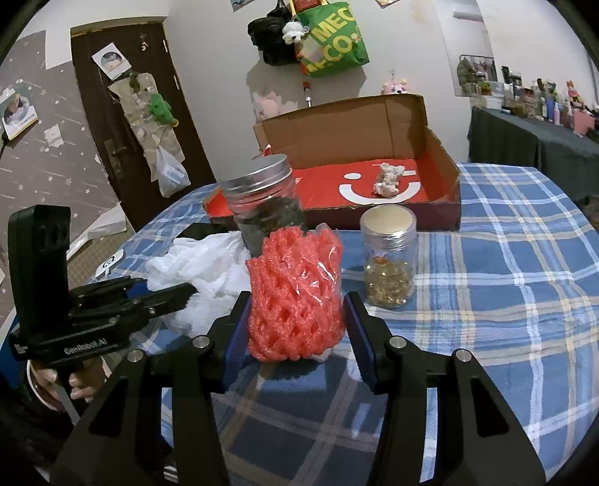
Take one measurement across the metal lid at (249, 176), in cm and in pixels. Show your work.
Real span ≈ 5.2 cm
Edge pixels: (220, 186), (288, 164)
Span in pixels = √((288 − 220)² + (186 − 164)²) = 71 px
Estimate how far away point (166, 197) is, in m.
1.33
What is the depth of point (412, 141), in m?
0.40
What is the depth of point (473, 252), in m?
0.19
